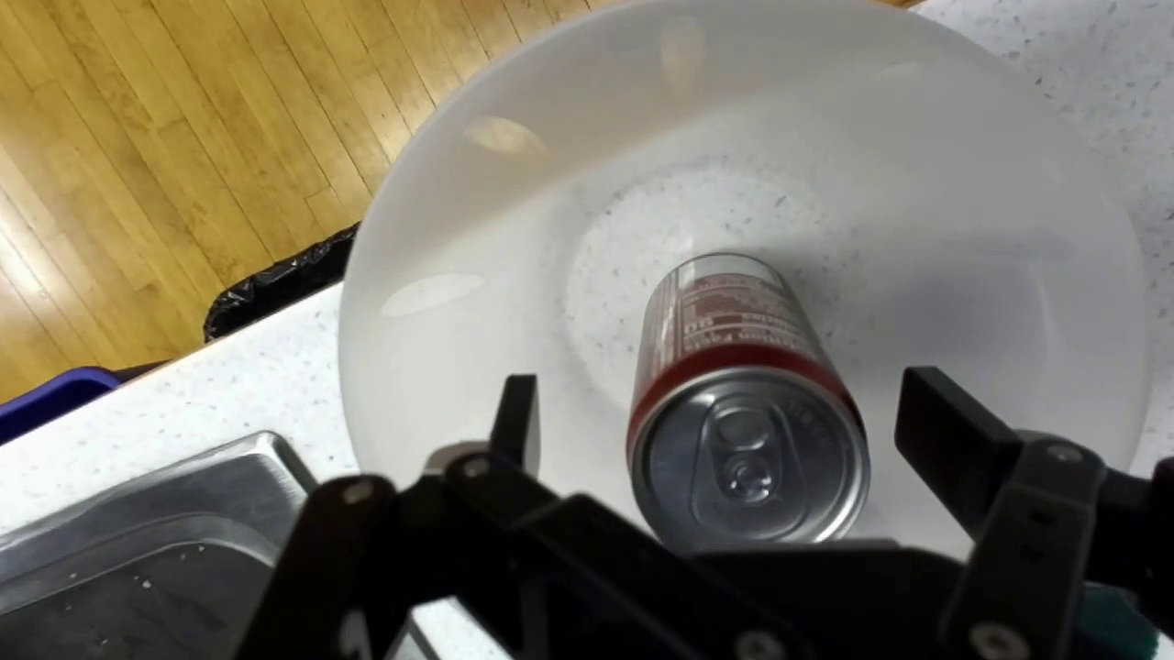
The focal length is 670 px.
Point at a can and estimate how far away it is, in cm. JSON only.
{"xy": [747, 450], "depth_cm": 15.1}
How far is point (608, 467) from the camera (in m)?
0.27
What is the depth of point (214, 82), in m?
1.11
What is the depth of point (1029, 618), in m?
0.07
